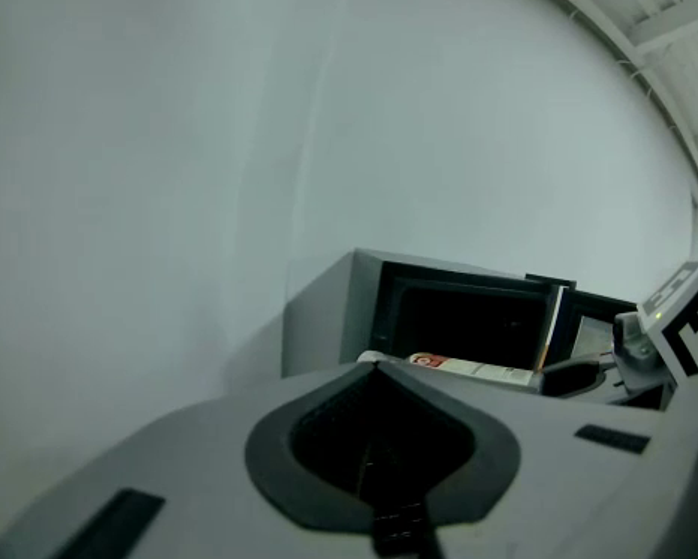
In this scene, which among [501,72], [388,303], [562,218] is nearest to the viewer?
[388,303]

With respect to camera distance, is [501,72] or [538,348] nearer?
[538,348]

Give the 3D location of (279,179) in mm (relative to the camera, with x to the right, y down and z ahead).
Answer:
(-181, -251, 530)

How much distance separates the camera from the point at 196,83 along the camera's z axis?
0.28 meters

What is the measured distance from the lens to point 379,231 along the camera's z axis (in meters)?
0.64

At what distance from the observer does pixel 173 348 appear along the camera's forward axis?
387mm

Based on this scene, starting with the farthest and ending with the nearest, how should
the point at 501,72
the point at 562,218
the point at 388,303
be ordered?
the point at 562,218 → the point at 501,72 → the point at 388,303

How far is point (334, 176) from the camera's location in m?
0.59

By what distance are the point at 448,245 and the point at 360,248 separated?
28.1 cm

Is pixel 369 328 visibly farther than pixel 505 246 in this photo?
No

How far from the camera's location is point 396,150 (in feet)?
1.93

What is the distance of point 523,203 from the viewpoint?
64.5 centimetres

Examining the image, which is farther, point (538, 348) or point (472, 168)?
point (472, 168)

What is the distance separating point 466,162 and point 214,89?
713mm

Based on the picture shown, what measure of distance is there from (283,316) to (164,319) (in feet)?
0.97

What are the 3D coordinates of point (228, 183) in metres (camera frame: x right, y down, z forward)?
(-0.295, -0.223, 0.485)

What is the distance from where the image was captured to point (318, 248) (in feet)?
2.08

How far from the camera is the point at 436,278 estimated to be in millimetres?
314

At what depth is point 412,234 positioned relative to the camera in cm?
64.5

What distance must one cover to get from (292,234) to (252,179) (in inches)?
7.14

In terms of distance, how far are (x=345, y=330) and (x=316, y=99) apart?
0.67 m

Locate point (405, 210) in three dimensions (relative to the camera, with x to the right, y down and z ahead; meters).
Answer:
(0.164, -0.202, 0.628)

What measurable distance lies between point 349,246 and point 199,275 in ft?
1.27
